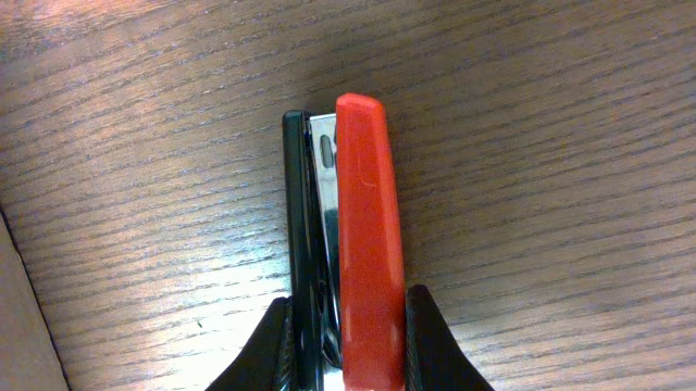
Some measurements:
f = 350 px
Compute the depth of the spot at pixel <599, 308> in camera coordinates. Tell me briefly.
From the lens, the spot at pixel <599, 308> is about 10.2 cm away.
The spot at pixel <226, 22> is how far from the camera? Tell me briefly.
Measured from the camera, the spot at pixel <226, 22> is 9.7 cm away.
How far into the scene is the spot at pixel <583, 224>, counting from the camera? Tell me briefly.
Along the camera's viewing axis, the spot at pixel <583, 224> is 9.9 cm out.
